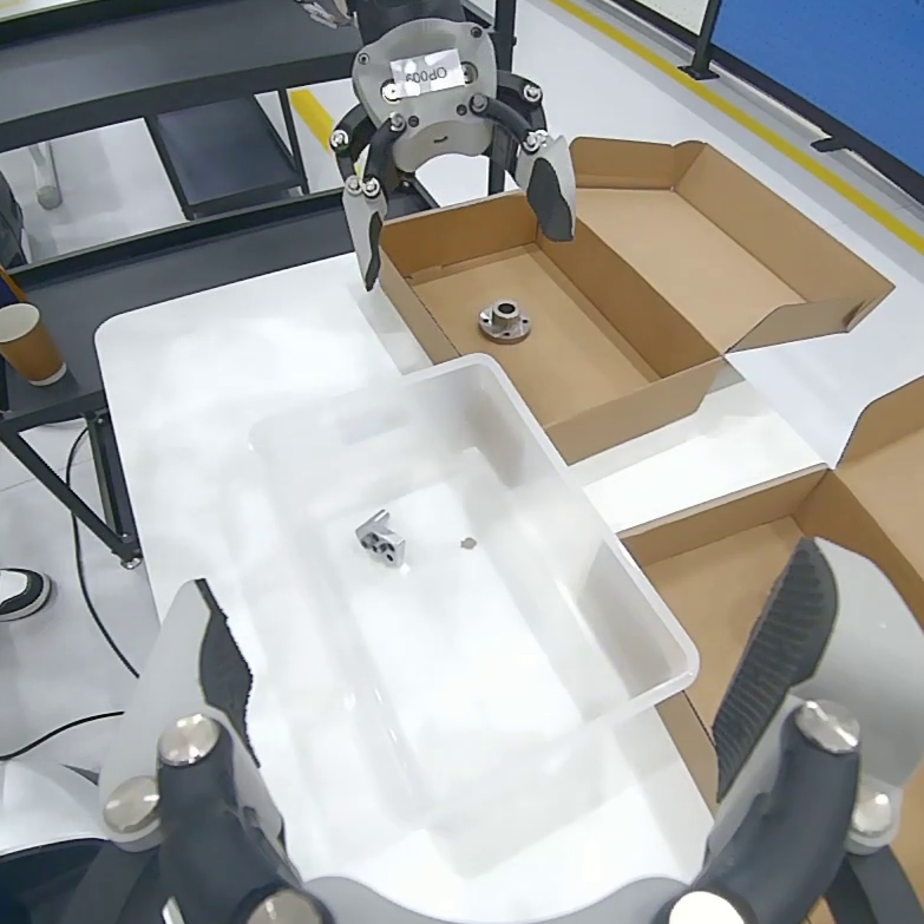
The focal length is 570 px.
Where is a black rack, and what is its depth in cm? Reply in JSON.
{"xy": [79, 90], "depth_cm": 58.9}
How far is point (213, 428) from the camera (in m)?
0.510
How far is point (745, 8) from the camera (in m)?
1.950
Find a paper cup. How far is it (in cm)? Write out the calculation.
Location: (23, 345)
Opposite edges: (0, 308), (46, 386)
Span in pixels = √((46 − 0)² + (386 − 308)²) = 91 px
True span ≈ 11.6 cm
Depth = focal length × true span ÷ span in pixels = 570 × 11.6 ÷ 91 = 72.7 cm
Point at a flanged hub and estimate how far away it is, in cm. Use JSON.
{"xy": [503, 320], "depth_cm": 59.0}
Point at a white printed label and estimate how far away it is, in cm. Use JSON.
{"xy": [415, 71], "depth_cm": 28.4}
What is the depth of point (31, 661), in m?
0.953
